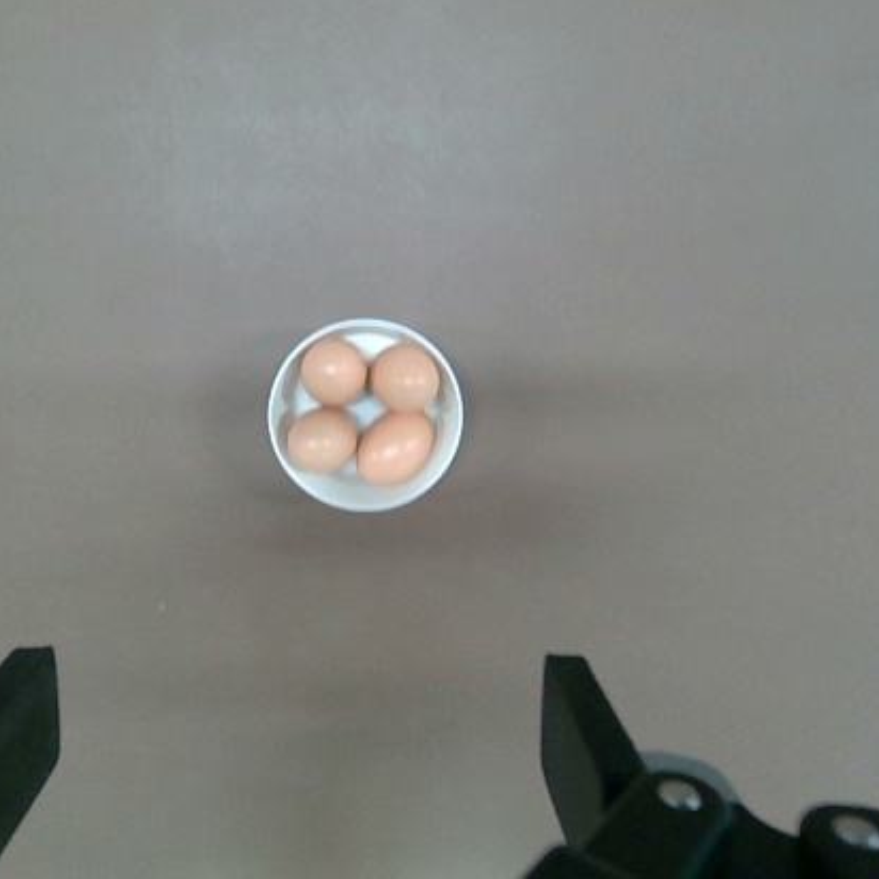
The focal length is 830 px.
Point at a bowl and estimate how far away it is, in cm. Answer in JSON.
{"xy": [340, 489], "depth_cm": 51.6}
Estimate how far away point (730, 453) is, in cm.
55.4
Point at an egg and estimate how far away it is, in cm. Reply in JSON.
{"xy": [395, 446], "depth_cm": 49.8}
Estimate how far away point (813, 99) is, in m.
0.520
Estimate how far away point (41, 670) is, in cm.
14.4
